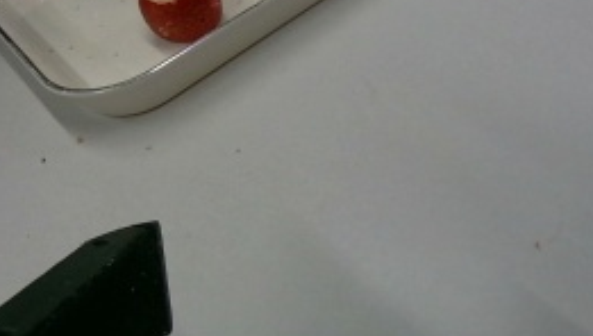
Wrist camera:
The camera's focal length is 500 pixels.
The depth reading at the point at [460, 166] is 0.145 metres.
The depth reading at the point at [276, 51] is 0.198 metres.
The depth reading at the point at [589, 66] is 0.159 metres.
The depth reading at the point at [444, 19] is 0.189 metres.
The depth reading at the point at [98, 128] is 0.190 metres.
